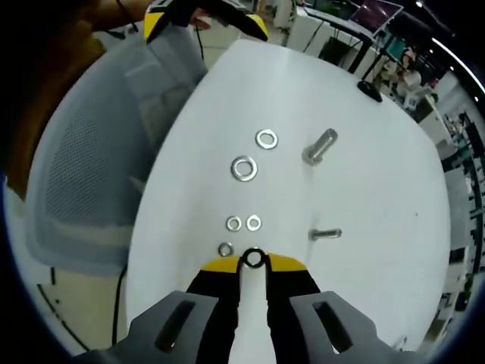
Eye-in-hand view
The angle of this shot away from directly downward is 20°.
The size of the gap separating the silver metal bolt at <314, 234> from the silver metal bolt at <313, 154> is 9.7cm.
